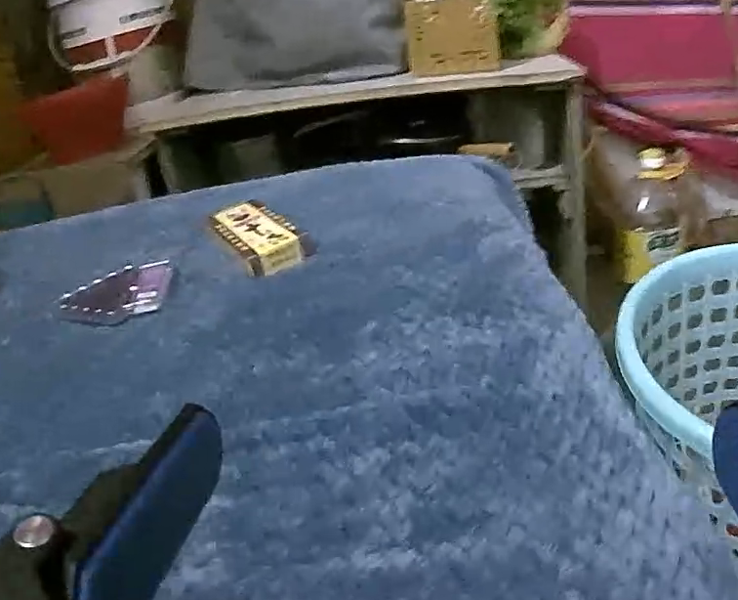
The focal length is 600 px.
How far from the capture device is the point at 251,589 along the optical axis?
234 millimetres

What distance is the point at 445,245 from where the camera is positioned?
48.0 centimetres

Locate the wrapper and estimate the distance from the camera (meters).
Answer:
[116,294], 0.503 meters

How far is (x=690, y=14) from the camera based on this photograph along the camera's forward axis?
1182 millimetres

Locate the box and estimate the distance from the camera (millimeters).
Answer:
(258, 238), 517 millimeters

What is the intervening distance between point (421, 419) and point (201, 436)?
0.700 ft

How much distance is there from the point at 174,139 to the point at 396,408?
873mm

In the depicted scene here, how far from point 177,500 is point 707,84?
5.056 feet

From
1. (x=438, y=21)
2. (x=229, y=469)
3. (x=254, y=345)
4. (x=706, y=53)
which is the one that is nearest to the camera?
(x=229, y=469)

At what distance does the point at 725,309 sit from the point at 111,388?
45.6 cm

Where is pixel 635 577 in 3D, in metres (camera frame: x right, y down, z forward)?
(0.099, 0.113, 0.203)

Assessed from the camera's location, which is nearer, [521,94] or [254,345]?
[254,345]

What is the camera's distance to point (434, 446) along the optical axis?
29.2 cm

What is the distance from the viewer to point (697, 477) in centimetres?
26.5

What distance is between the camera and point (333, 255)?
50.6 cm

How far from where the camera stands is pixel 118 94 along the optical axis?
99.2 centimetres

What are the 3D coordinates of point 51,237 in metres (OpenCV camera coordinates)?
(-0.381, -0.062, 0.643)

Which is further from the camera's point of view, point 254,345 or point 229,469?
point 254,345

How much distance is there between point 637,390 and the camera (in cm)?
29.4

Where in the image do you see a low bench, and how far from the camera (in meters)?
(365, 97), 0.921 meters
